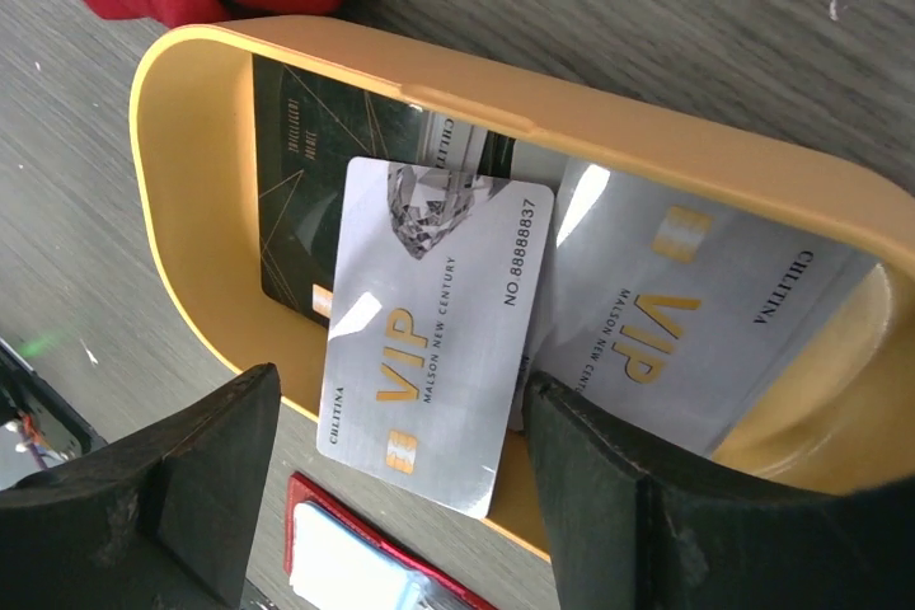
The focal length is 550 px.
<question>Trimming one side off the image so that the VIP credit card near <691, 291> stays in, which side goes, the right or left?</question>
<answer>left</answer>
<question>Which side of the tucked VIP card near <445, 229> is the inner side, facing the VIP credit card near <691, 291>, in the image, right or left?</question>
<answer>right</answer>
